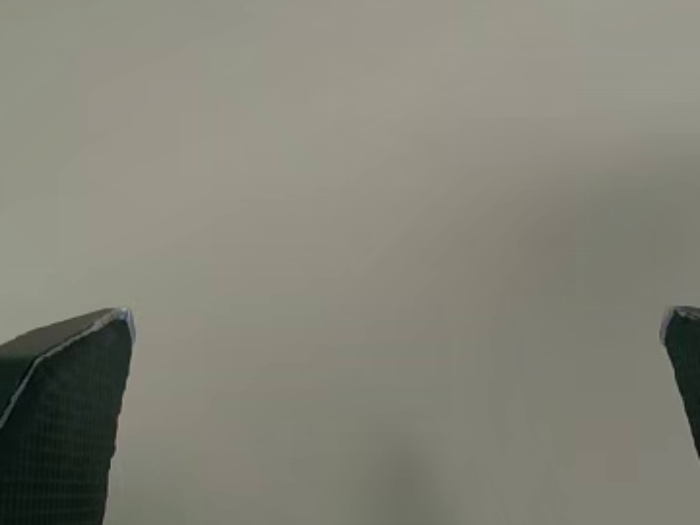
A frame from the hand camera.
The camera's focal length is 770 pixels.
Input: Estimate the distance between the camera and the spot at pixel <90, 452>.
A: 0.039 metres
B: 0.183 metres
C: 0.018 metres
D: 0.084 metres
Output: D: 0.084 metres
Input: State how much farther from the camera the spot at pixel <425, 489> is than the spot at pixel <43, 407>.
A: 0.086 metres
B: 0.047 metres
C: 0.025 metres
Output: A: 0.086 metres
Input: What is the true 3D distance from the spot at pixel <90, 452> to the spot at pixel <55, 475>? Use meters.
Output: 0.011 metres.
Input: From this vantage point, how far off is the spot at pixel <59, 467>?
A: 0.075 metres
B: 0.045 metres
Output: A: 0.075 metres
